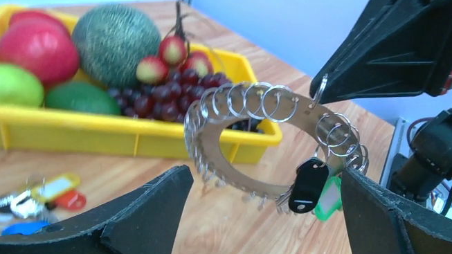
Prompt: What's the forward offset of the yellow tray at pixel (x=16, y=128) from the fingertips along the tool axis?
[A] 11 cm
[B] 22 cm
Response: [A]

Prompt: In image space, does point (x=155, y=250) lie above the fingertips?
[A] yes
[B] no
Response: [B]

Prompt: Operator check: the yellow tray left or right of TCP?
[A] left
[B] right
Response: [A]

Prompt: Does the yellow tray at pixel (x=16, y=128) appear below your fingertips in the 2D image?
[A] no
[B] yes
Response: [A]

